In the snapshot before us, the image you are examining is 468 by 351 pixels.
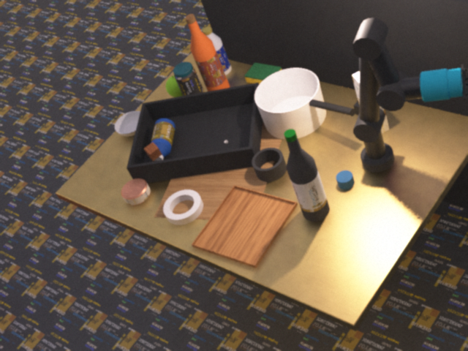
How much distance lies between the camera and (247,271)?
2.098 m

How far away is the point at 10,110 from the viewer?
4.085 m

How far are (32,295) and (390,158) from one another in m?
1.636

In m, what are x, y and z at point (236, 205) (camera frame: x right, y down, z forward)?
(0.007, 0.087, 2.271)

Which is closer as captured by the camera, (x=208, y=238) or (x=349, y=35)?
(x=208, y=238)

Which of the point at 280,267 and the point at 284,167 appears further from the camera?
the point at 284,167

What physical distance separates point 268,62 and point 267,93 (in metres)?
0.432

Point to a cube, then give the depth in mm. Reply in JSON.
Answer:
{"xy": [153, 151], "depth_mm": 2416}

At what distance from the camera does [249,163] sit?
2.357m

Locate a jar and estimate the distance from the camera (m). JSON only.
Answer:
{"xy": [187, 79], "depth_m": 2.574}

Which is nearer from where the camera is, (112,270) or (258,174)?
(258,174)

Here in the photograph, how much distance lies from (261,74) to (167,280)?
88.1 centimetres

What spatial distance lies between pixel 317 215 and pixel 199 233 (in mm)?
342

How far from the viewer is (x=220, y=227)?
87.91 inches

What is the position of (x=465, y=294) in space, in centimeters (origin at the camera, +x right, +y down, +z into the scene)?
(74.9, 38.5, 255.8)

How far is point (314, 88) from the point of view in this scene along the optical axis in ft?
8.064

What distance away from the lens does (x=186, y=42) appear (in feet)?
13.231

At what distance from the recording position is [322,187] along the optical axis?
209.5 centimetres

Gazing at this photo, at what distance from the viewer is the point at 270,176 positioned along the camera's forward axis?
228.6 cm
